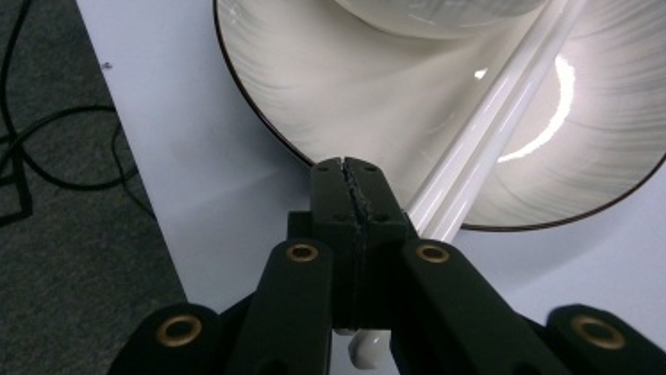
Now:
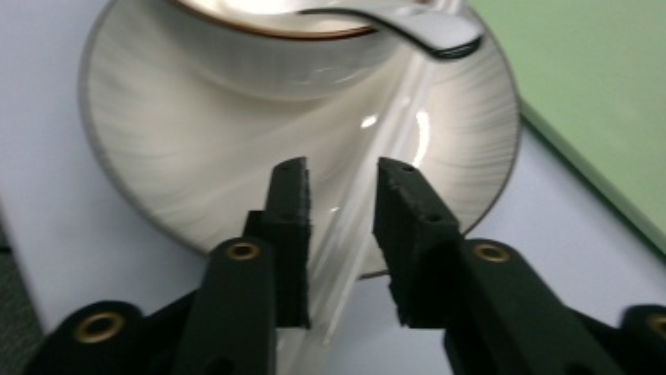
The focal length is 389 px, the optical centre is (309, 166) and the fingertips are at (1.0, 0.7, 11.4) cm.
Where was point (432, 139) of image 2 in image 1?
[575, 97]
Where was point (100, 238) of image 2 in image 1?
[216, 166]
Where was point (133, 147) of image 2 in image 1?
[257, 74]
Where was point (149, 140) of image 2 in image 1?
[272, 69]
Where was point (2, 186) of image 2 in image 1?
[122, 107]
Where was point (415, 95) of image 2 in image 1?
[545, 51]
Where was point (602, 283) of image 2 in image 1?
out of view
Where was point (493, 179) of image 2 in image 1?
[653, 144]
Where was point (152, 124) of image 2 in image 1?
[273, 53]
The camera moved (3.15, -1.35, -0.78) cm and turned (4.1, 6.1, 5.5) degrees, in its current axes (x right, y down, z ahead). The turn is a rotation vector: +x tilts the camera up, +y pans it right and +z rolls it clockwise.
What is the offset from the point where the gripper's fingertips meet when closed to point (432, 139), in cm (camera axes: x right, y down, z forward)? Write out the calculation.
Match in image 1: (575, 97)
Lens distortion: small
Corrected for the turn = (575, 97) rotated by (-4.1, -6.1, -5.5) degrees = (510, 107)
Shift in x = 510 - 432 = 78 px
Pixels from centre = 510 - 309 = 201 px
Depth = (focal length * move right - pixels from centre * move ahead) / shift = (389 * 3.15 - 201 * (-0.78)) / 78 = (1225.35 - (-156.78)) / 78 = 1382.13 / 78 = 17.7 cm
Right of the camera = (x - centre x) * depth / focal length = (432 - 309) * 17.7 / 389 = 5.6 cm
Down from the camera = (y - centre y) * depth / focal length = (139 - 166) * 17.7 / 389 = -1.2 cm
From the fingertips = (right, down, depth) - fingertips = (5.6, -1.2, 17.7) - (1.0, 0.7, 11.4) = (4.6, -1.9, 6.3) cm
Would the fingertips close on that exact spot? no
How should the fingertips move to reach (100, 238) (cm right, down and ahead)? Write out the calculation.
Match in image 1: (216, 166)
Lens distortion: small
Corrected for the turn = (216, 166) rotated by (-4.1, -6.1, -5.5) degrees = (172, 206)
Shift in x = 172 - 100 = 72 px
Pixels from centre = 172 - 309 = -137 px
Depth = (focal length * move right - pixels from centre * move ahead) / shift = (389 * 3.15 - (-137) * (-0.78)) / 72 = (1225.35 - 106.86) / 72 = 1118.49 / 72 = 15.5 cm
Right of the camera = (x - centre x) * depth / focal length = (100 - 309) * 15.5 / 389 = -8.3 cm
Down from the camera = (y - centre y) * depth / focal length = (238 - 166) * 15.5 / 389 = 2.9 cm
From the fingertips = (right, down, depth) - fingertips = (-8.3, 2.9, 15.5) - (1.0, 0.7, 11.4) = (-9.3, 2.2, 4.1) cm
Would the fingertips close on that exact spot? no
